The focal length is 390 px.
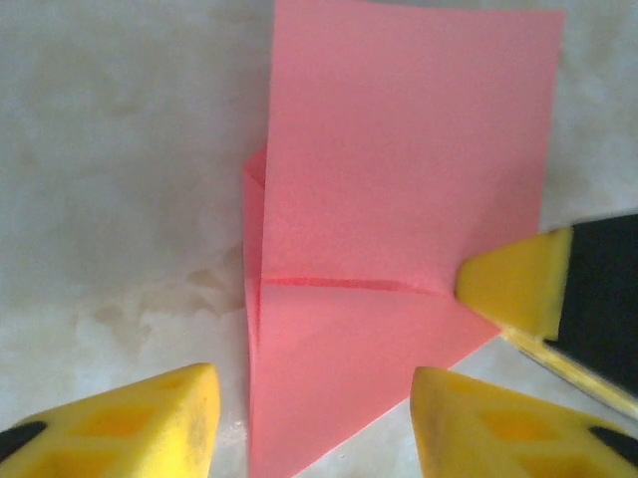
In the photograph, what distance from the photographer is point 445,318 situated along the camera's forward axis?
0.149 meters

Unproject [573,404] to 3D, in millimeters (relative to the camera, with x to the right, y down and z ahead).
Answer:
(161, 100, 239)

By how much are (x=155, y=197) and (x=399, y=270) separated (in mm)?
97

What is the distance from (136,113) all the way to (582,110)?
0.249 metres

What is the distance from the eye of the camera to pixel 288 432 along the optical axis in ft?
0.526

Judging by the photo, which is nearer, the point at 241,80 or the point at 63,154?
the point at 63,154

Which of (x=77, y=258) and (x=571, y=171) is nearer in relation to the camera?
(x=77, y=258)

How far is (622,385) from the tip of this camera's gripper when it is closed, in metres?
0.075

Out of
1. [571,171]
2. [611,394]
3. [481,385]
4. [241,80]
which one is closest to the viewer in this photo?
[481,385]

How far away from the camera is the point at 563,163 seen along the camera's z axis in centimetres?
23.0

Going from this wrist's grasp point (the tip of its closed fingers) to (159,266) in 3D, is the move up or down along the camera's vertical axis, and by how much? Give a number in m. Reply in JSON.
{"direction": "up", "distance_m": 0.025}

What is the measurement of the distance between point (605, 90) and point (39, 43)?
29.9cm

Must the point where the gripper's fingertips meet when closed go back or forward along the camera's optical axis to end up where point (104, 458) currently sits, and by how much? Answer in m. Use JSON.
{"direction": "back", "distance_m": 0.036}

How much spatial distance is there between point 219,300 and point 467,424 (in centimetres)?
11.4

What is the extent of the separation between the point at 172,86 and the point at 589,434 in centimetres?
16.0

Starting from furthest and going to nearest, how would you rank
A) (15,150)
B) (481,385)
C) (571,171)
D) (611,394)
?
(571,171) → (15,150) → (611,394) → (481,385)

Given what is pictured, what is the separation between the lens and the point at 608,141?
9.64 inches

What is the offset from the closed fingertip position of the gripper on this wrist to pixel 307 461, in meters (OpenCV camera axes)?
(-0.003, 0.057, 0.068)

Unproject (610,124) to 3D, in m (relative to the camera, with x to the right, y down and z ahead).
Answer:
(0.188, -0.074, 0.245)

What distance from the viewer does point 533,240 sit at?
0.382 ft

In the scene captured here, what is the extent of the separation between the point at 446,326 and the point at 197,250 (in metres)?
0.101

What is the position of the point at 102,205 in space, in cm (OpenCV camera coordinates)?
(-7.7, -1.3, 14.2)

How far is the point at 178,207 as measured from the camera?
15.2 cm

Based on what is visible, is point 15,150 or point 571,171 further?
point 571,171

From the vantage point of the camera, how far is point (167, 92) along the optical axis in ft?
0.489

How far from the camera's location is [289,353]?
15.5 cm

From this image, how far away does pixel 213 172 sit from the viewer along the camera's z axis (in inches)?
6.16
